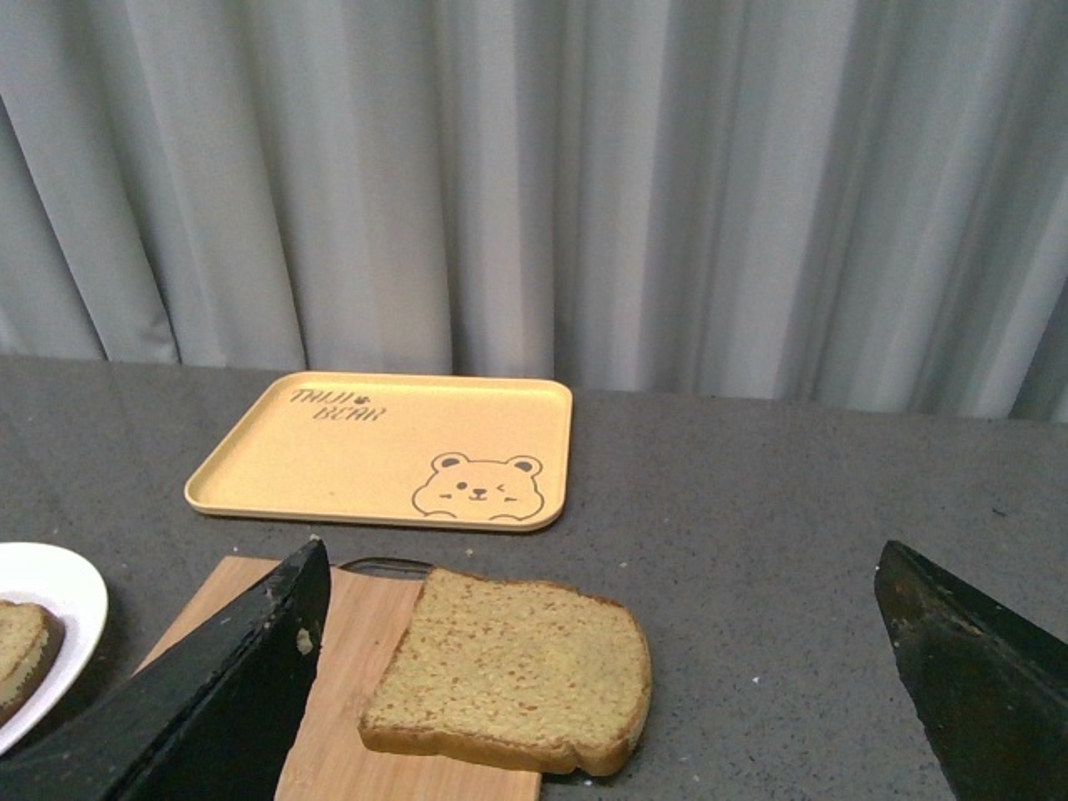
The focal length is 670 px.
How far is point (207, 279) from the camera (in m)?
0.67
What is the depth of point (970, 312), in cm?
64.9
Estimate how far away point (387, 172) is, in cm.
61.3
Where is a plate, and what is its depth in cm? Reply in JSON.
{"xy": [50, 576], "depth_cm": 43.6}
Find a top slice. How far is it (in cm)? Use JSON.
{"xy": [509, 675], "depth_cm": 36.5}
